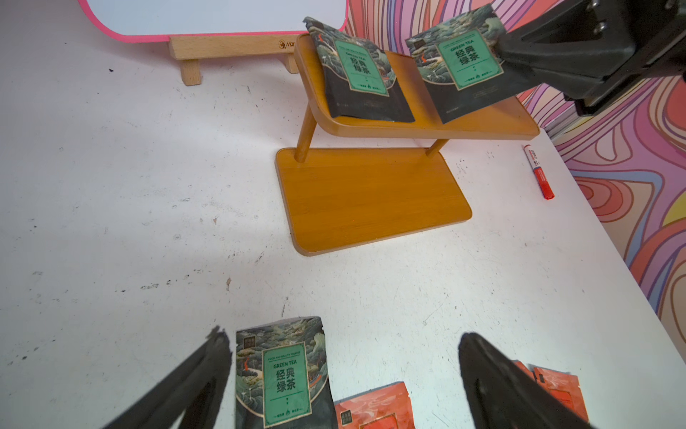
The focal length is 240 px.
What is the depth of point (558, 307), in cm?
37.7
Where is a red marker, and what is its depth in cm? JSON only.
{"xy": [548, 195], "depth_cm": 51.6}
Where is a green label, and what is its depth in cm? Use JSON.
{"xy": [472, 64], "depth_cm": 19.9}
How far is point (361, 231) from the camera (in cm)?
29.3
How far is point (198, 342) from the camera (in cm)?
19.6
